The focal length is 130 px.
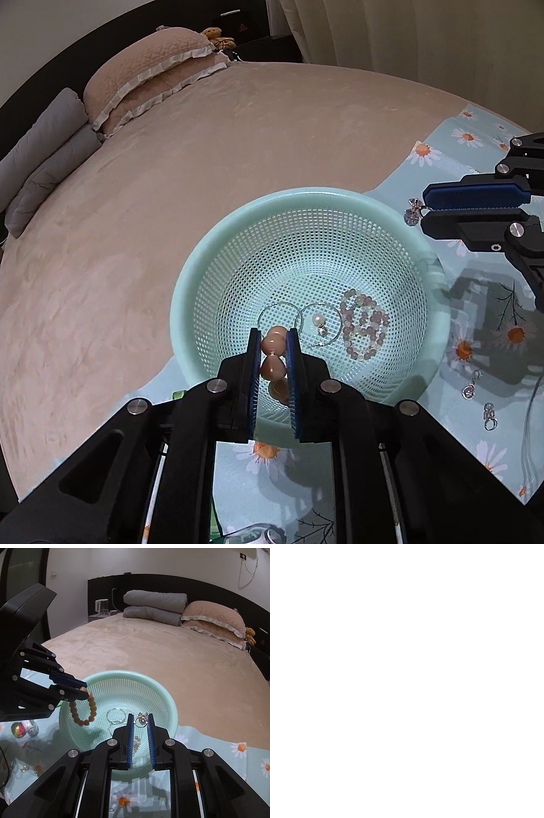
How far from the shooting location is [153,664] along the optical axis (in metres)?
0.46

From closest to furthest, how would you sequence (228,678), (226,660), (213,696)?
(213,696) < (228,678) < (226,660)

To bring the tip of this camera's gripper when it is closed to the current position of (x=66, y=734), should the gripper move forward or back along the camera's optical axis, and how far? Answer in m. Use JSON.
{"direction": "forward", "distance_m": 0.043}

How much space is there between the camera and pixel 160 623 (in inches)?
43.60

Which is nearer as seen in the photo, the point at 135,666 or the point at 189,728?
the point at 189,728

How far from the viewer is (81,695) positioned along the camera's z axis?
0.547ft

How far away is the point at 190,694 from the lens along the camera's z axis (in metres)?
0.35

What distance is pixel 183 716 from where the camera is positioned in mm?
289

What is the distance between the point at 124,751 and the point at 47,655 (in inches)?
6.27

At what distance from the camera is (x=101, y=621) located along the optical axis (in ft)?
3.35

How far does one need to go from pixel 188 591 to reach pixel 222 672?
1.22m

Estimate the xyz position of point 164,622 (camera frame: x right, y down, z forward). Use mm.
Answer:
(278, -583, 1106)

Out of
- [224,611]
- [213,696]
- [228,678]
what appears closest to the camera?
[213,696]

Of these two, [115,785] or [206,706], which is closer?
[115,785]

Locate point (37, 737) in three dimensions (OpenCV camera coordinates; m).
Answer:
(-0.226, 0.123, 0.212)

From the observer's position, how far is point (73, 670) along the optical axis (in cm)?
40.9

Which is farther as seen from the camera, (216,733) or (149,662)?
(149,662)

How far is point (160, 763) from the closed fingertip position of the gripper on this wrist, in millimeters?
70

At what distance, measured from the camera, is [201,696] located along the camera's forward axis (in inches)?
13.62

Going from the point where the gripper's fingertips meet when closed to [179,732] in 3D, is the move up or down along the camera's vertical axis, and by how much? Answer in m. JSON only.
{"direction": "down", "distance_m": 0.064}

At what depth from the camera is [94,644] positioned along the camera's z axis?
1.960 ft

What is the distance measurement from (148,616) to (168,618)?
20.5cm

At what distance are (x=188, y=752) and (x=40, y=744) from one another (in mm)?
291

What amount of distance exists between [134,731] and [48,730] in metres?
0.20

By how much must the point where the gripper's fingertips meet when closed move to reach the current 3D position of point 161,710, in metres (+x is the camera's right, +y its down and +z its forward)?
(0.050, 0.015, 0.120)

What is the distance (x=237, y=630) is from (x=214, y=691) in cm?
91.4

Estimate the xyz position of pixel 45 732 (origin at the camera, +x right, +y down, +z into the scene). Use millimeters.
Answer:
(-208, 111, 225)
